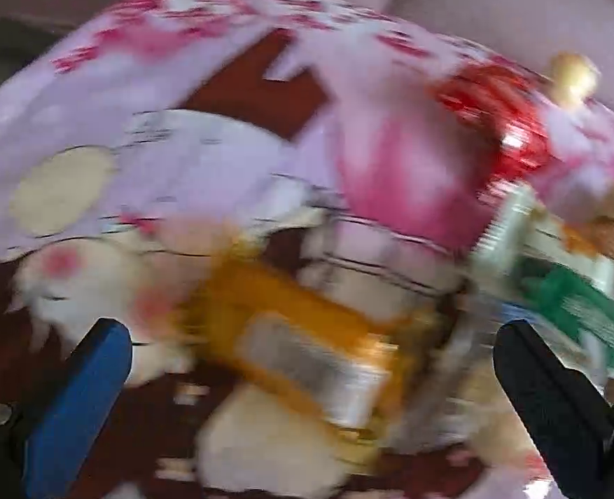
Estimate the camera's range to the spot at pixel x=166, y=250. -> About 202 mm
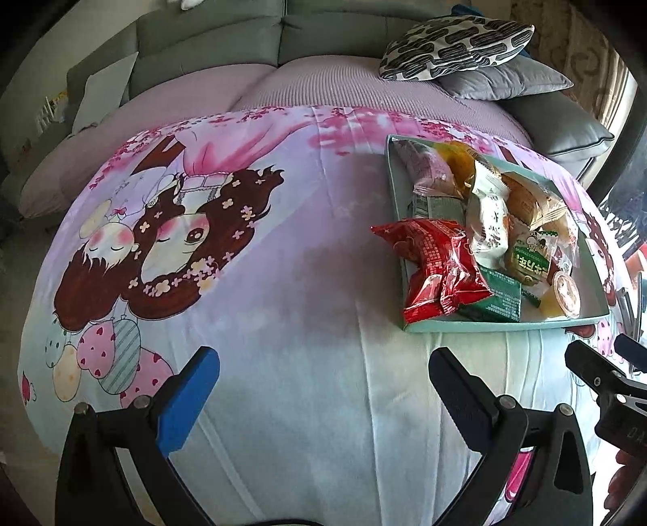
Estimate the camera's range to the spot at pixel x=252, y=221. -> About 230 mm
